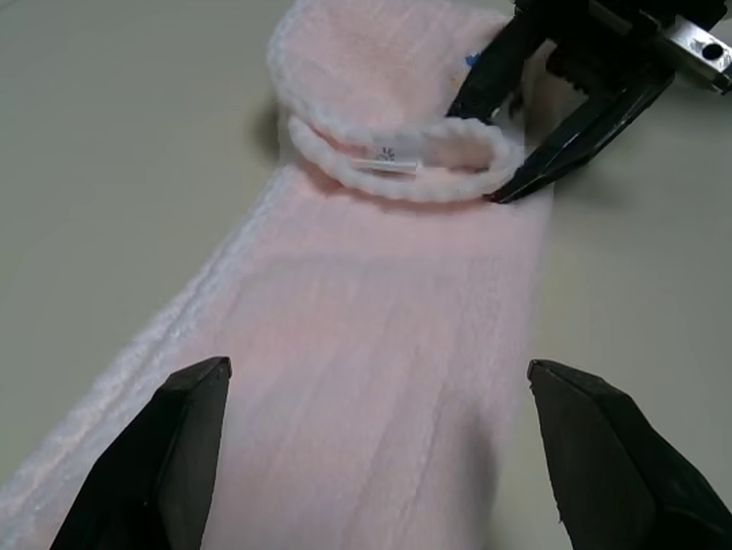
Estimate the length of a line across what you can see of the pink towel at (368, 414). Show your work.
Real span ≈ 12.4 cm
Edge pixels: (176, 297), (493, 490)
Span in pixels = √((493 − 176)² + (490 − 297)²) = 371 px
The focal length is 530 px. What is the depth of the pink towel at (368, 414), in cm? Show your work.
Distance = focal length × real span ÷ span in pixels = 530 × 12.4 ÷ 371 = 17.7 cm
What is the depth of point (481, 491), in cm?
15.1
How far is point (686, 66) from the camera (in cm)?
20.1
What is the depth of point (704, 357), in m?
0.18
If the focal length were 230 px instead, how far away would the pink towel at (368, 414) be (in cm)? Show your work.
Distance = focal length × real span ÷ span in pixels = 230 × 12.4 ÷ 371 = 7.7 cm
